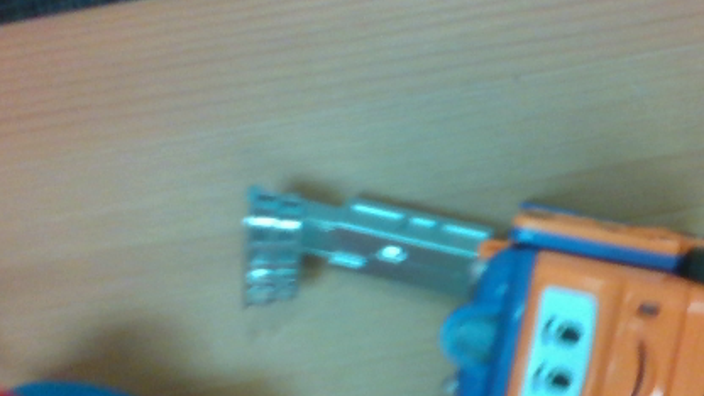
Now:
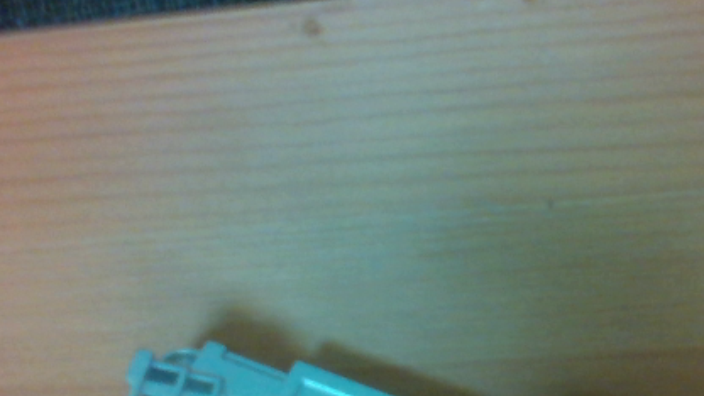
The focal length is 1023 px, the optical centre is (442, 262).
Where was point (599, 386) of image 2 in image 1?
[554, 199]
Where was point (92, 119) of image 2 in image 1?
[207, 49]
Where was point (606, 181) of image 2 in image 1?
[546, 60]
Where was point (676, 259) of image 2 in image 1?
[595, 107]
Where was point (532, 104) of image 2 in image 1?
[495, 14]
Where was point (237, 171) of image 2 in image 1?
[305, 76]
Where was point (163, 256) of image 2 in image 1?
[256, 138]
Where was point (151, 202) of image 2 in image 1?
[247, 102]
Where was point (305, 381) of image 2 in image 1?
[355, 207]
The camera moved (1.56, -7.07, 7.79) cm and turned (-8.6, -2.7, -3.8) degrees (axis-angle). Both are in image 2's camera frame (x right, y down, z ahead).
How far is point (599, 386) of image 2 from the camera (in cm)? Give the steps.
In image 1: (554, 199)
Lens distortion: small
Without the rotation = (554, 199) rotated by (8.6, 2.7, 3.8) degrees = (615, 51)
Parallax in y = 51 - 386 = -335 px
Pixels from centre = 51 - 262 = -211 px
Depth = (focal length · move down - pixels from centre · move ahead) / parallax = (1023 · (-7.07) - (-211) · 7.79) / (-335) = (-7232.61 - (-1643.69)) / (-335) = -5588.92 / (-335) = 16.7 cm
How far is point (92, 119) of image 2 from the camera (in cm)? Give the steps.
In image 1: (207, 49)
Lens distortion: small
Without the rotation = (207, 49) rotated by (8.6, 2.7, 3.8) degrees = (268, -129)
Parallax in y = -129 - 119 = -248 px
Pixels from centre = -129 - 262 = -391 px
Depth = (focal length · move down - pixels from centre · move ahead) / parallax = (1023 · (-7.07) - (-391) · 7.79) / (-248) = (-7232.61 - (-3045.89)) / (-248) = -4186.72 / (-248) = 16.9 cm
